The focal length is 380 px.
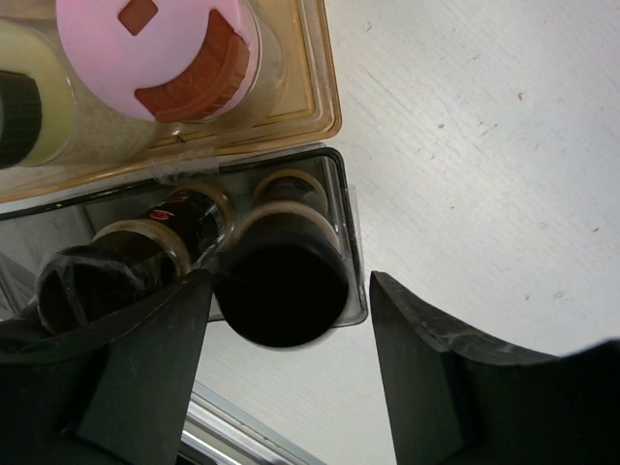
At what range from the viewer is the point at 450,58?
195 millimetres

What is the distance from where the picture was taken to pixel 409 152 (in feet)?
0.693

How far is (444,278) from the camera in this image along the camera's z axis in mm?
236

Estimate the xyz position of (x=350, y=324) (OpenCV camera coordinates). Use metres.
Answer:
(0.022, 0.041, 0.176)

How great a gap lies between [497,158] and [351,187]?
0.083m

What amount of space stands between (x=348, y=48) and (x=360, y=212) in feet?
0.288

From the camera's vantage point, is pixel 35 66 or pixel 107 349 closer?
pixel 107 349

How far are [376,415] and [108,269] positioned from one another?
232mm

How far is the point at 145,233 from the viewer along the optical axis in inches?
4.80

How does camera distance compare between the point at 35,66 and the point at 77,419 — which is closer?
the point at 77,419

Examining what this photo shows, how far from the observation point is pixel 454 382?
6.5 centimetres

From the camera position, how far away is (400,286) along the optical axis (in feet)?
0.405

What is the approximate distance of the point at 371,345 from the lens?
0.252 meters

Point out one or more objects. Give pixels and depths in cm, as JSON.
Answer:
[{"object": "black-capped jar", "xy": [281, 291], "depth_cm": 10.6}, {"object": "grey box", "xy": [346, 208], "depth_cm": 15.7}, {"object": "pink-capped jar", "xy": [155, 44], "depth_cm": 9.5}]

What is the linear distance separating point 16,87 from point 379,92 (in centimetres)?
15.8

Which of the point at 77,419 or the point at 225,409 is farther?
the point at 225,409

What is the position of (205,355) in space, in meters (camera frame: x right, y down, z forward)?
(-0.066, 0.080, 0.257)

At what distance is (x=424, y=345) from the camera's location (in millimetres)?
81
